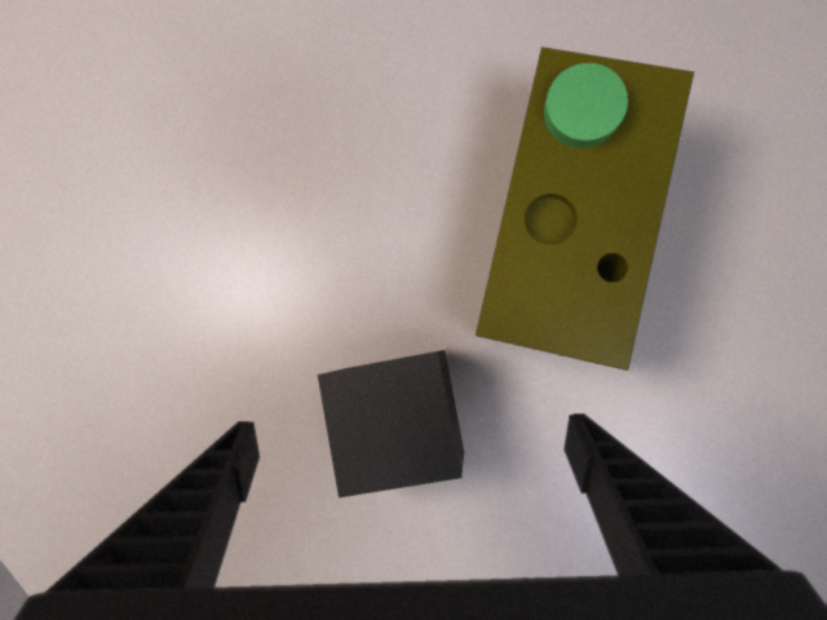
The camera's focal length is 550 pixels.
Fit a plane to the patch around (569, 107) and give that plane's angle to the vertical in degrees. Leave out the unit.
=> 90
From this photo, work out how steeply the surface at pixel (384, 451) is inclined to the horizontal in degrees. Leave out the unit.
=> 0
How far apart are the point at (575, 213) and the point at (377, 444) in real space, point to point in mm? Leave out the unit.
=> 116
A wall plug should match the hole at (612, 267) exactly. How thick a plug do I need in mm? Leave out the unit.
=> 11
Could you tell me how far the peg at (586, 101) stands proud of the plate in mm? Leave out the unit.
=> 8
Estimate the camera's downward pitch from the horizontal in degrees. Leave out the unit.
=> 83
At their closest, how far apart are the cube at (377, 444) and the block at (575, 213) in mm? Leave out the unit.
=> 16
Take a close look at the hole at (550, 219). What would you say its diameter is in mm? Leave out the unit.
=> 19
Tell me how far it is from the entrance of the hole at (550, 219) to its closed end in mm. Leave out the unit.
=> 7
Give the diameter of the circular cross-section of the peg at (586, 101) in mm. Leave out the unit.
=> 28
